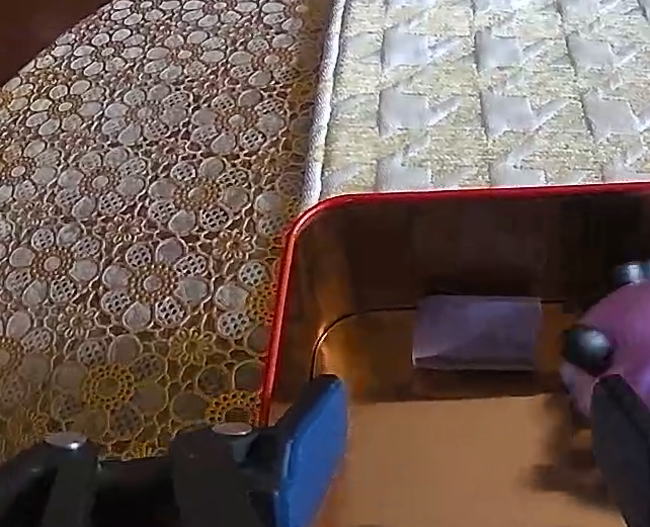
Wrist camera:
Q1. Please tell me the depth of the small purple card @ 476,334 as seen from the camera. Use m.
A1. Roughly 0.213 m

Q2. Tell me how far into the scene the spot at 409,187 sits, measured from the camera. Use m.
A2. Roughly 0.284 m

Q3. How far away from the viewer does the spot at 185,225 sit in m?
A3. Roughly 0.295 m

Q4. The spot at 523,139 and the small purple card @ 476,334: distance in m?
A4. Roughly 0.112 m

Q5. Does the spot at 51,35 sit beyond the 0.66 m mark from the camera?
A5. Yes

